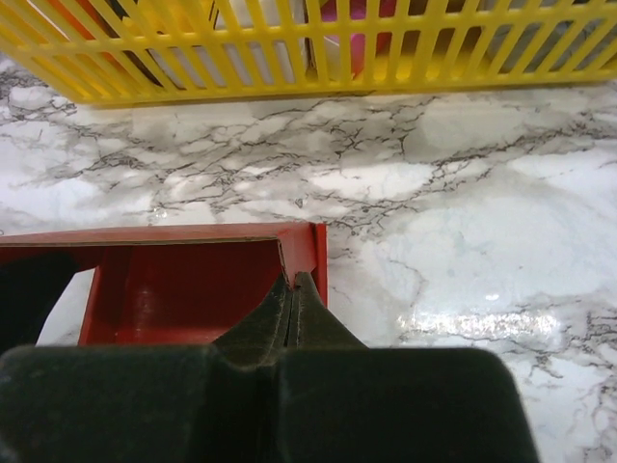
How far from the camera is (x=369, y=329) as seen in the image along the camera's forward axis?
208mm

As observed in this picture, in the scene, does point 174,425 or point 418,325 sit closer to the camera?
point 174,425

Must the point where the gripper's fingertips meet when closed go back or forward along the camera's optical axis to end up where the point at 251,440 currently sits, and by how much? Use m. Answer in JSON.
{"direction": "back", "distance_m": 0.096}

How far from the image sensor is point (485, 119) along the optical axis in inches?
9.61

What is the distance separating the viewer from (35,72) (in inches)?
9.51

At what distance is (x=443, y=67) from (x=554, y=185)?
9.7 centimetres

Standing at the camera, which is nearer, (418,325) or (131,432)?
(131,432)

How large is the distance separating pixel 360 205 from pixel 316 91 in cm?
8.4

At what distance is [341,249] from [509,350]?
104mm

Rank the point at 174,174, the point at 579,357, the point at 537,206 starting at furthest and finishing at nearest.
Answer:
the point at 174,174
the point at 537,206
the point at 579,357

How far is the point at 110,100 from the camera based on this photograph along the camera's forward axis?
0.27 metres

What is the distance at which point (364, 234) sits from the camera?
0.23m

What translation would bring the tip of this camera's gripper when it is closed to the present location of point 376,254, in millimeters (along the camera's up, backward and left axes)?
(8, -73, -44)

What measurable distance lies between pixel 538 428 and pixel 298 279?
5.81 inches

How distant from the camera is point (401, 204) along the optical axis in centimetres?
23.1

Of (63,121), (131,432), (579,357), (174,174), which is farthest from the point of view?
(63,121)

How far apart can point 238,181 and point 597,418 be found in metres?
0.23

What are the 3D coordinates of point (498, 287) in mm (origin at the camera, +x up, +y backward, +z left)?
(-30, -208, -104)

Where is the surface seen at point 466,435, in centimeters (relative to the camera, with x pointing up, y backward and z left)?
(-1.6, -2.9, -1.2)

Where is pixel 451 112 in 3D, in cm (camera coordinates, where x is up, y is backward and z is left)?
(8.0, -24.9, -9.3)

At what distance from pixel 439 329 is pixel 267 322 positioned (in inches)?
5.45

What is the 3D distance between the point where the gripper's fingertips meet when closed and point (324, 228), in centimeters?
7.0

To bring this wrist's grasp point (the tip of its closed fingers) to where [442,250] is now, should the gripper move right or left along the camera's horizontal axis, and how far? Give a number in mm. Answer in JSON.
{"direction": "right", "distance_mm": 82}

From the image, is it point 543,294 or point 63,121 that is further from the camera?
point 63,121

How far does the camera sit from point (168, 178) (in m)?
0.26

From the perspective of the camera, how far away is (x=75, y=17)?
0.637 feet

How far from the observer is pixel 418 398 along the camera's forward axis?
31 mm
